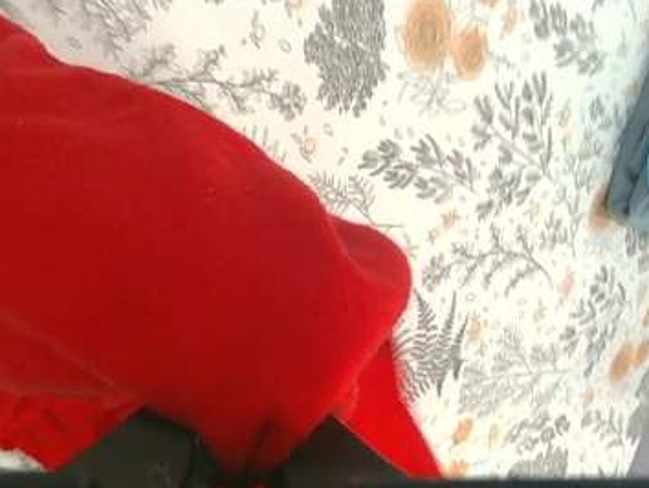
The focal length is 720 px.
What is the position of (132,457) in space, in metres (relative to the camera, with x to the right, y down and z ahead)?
(-0.022, 0.025, 0.080)

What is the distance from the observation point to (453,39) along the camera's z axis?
422 millimetres

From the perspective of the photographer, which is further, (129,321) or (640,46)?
(640,46)

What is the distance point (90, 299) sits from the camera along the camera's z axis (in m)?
0.110

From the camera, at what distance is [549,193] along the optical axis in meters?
0.534

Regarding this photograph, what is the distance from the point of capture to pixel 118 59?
28.7cm

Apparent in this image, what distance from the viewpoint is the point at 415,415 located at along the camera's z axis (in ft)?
1.614

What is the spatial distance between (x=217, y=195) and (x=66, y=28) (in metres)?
0.193

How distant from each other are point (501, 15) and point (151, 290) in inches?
15.42

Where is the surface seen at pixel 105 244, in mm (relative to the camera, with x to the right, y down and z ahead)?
(-34, 0, 110)

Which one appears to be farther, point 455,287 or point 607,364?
point 607,364

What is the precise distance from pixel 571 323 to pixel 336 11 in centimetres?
36.4

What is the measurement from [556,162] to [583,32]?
3.50 inches

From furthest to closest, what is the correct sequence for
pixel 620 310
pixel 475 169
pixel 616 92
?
pixel 620 310
pixel 616 92
pixel 475 169

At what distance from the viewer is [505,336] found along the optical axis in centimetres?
54.4

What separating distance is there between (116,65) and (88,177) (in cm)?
18.9

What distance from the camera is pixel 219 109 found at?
326mm

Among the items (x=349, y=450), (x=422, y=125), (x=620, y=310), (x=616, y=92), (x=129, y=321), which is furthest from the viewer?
(x=620, y=310)

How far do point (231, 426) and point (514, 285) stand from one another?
0.460m

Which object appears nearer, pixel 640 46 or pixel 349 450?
pixel 349 450

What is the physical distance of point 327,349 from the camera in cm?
10.7

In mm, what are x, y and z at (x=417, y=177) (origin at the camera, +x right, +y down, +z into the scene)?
(53, -39, 431)

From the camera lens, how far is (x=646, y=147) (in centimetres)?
57.9
